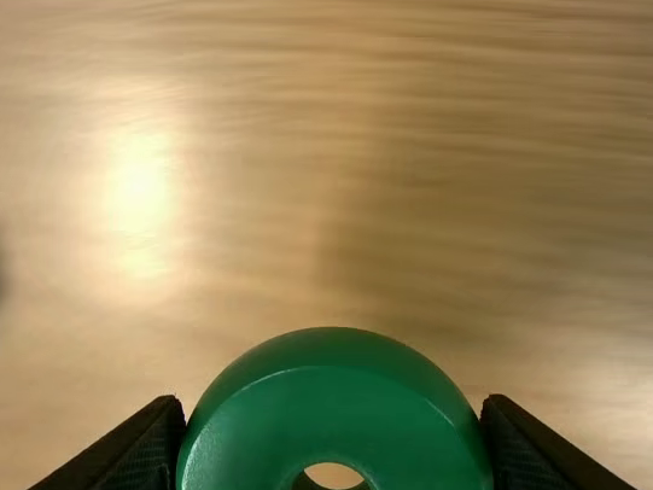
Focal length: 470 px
Q1. The surface at [258, 477] to the surface at [339, 143], how far? Write numbers in words.
A1. Eight centimetres.

Q2. Camera-to-surface at [652, 336] range? Write numbers in words.
A2. Thirteen centimetres.

Q3. Let me know how far beyond the surface at [128, 421] the surface at [339, 143] sits along the viewing direction. Write numbers in words.
A3. Four centimetres.

Q4. Depth to the surface at [499, 227], please. Write numbers in words.
A4. Twelve centimetres.

